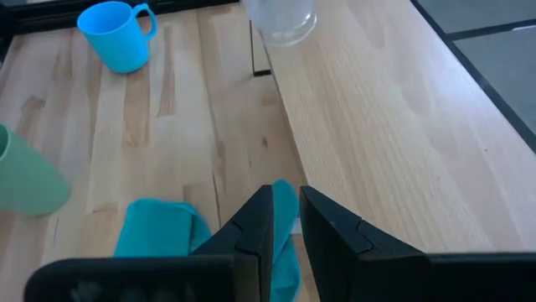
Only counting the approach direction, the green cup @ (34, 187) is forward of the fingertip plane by 18.9 cm.
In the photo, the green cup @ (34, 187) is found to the left of the gripper.
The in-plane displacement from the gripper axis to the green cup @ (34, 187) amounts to 28.7 cm left and 9.8 cm down.
